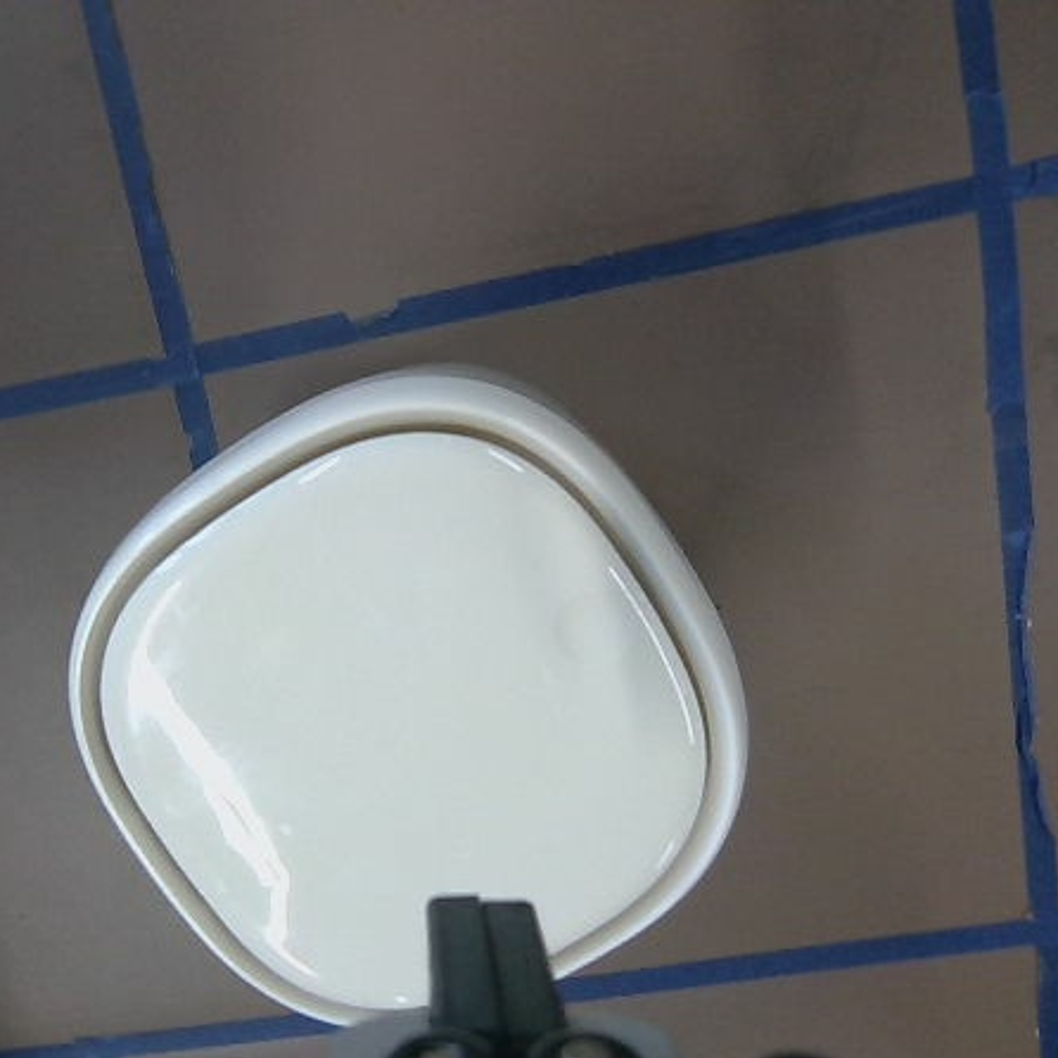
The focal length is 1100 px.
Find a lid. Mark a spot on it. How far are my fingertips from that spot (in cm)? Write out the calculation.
Where the fingertips would meet: pixel (482, 974), depth ≈ 16.0 cm
Lid: pixel (402, 663), depth ≈ 21.8 cm
Ahead = object depth - fingertip depth = 21.8 - 16.0 = 5.8 cm
Right of the fingertips ≈ -1.2 cm
Down from the fingertips ≈ -4.0 cm
Total distance = sqrt(ahead^2 + right^2 + down^2) = sqrt(5.8^2 + (-1.2)^2 + (-4.0)^2) = 7.1 cm
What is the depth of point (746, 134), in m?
0.31
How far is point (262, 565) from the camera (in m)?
0.21
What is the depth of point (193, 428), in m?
0.35
